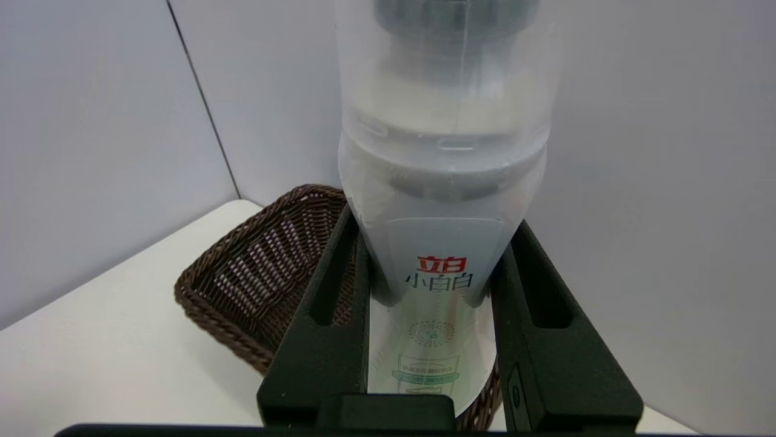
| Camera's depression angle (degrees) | 37° |
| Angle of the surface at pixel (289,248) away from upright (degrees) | 13° |
